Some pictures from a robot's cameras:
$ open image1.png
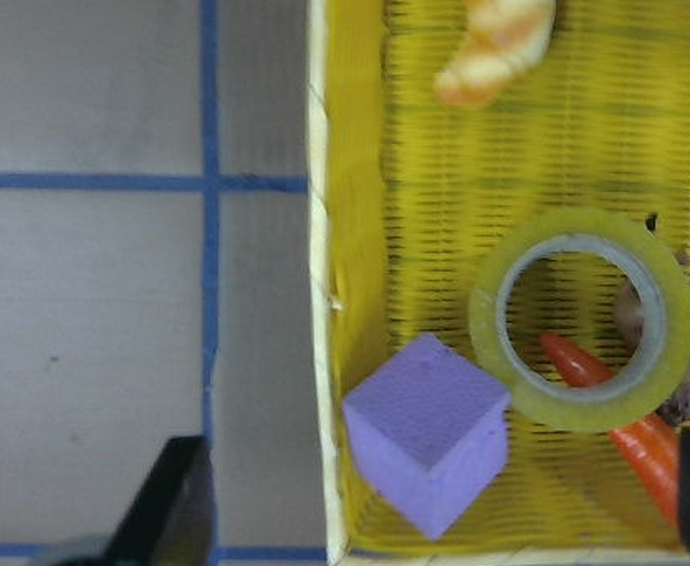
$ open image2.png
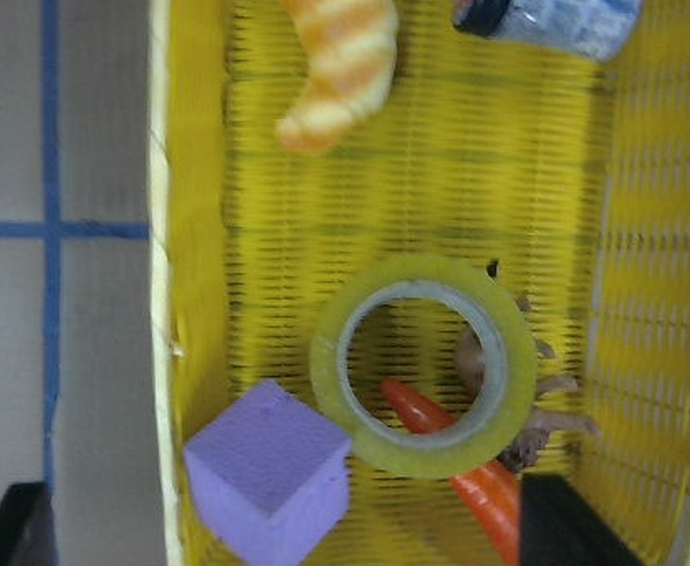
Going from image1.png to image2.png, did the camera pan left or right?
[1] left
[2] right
[2] right
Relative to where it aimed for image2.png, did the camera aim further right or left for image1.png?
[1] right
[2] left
[2] left
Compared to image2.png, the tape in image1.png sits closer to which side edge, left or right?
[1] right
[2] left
[1] right
